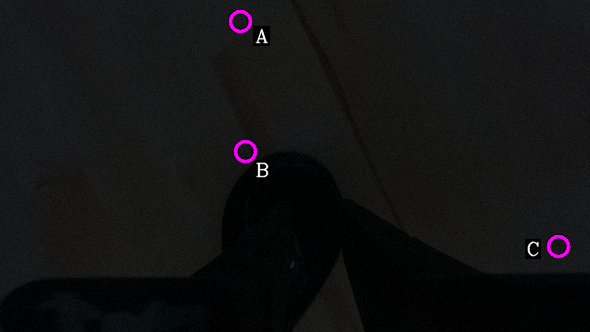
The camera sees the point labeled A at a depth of 13 centimeters.
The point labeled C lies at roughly 11 centimeters from the camera.
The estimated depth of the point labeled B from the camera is 14 centimeters.
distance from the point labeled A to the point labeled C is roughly 16 centimeters
